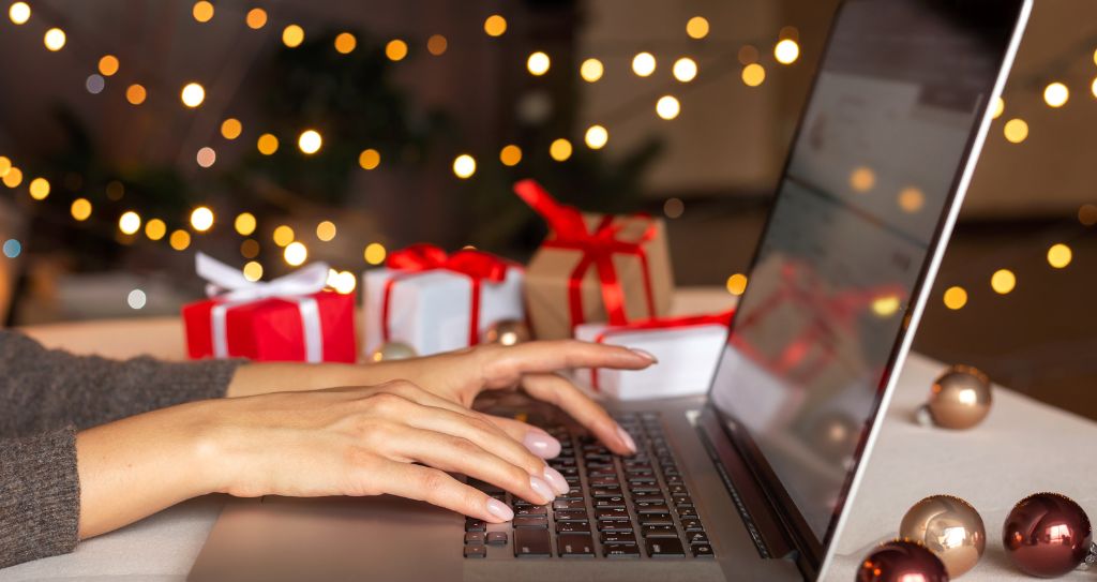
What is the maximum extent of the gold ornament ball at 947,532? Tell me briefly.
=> From one end to the other, the gold ornament ball at 947,532 is roughly 0.049 metres.
